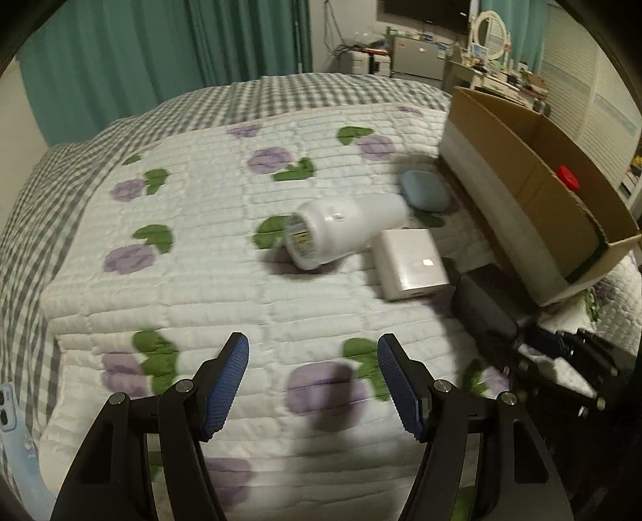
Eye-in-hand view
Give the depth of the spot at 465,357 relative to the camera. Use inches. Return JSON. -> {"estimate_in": 5.8}
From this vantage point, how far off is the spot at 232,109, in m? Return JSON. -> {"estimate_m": 0.292}
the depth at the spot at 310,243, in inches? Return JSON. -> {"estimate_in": 5.9}
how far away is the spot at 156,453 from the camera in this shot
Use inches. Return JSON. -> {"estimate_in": 3.7}
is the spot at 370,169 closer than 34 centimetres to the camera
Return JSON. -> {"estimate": true}
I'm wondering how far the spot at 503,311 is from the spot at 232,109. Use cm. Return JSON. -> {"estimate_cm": 39.5}
